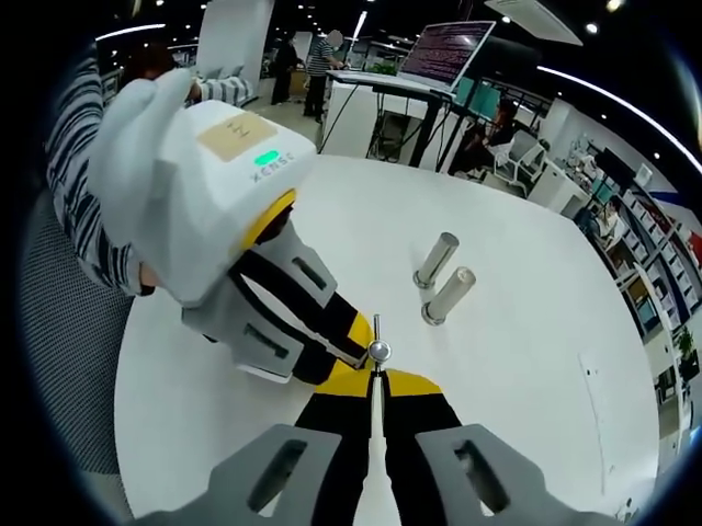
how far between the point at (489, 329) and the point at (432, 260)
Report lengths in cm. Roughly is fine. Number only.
11
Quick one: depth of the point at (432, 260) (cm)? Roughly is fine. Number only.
22
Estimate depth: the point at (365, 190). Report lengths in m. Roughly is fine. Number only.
0.35
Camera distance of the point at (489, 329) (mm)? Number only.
226
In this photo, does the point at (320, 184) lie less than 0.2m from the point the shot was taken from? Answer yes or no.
no
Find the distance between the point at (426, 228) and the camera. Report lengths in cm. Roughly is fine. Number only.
32
